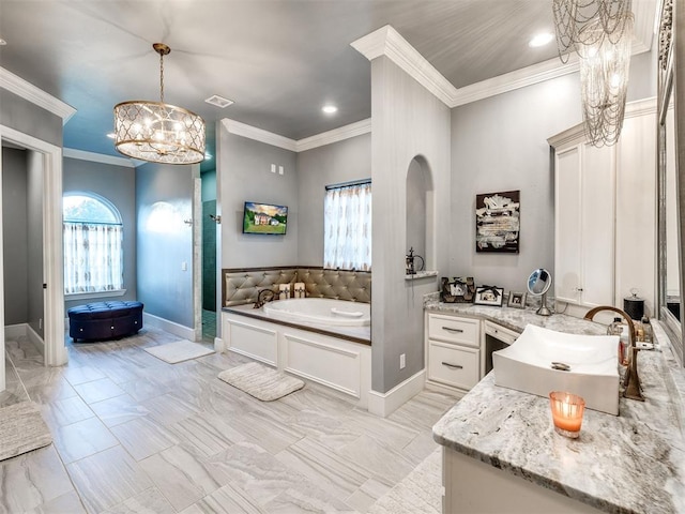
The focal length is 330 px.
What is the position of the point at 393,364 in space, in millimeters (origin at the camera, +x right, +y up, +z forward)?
(428, -905, 2795)

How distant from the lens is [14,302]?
16.7 feet

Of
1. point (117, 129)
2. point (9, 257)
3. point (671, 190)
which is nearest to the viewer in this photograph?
point (671, 190)

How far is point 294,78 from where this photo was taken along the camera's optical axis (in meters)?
3.17

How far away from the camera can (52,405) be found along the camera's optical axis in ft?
9.49

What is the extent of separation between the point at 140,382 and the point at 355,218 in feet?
9.93

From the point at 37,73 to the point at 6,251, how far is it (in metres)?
3.36

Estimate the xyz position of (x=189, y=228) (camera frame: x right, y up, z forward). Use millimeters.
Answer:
(-2185, 406, 4758)

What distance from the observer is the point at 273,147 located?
4801 mm

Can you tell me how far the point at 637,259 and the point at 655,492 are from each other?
198 cm

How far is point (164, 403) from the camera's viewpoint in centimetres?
295

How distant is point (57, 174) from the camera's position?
3746 mm

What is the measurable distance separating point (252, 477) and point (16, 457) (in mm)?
1589

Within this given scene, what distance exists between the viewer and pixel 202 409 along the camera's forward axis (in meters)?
2.83

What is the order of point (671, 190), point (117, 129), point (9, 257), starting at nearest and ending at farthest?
1. point (671, 190)
2. point (117, 129)
3. point (9, 257)

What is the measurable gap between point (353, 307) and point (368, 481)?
241 cm

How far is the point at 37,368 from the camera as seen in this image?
3764 millimetres

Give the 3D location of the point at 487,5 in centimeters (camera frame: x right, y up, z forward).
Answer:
(96, 167, 221)

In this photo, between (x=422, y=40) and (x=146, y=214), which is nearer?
(x=422, y=40)

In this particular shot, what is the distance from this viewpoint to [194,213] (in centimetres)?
470

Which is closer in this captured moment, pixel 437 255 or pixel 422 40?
pixel 422 40

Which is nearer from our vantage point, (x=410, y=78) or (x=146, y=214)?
(x=410, y=78)

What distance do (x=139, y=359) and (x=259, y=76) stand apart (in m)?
3.53
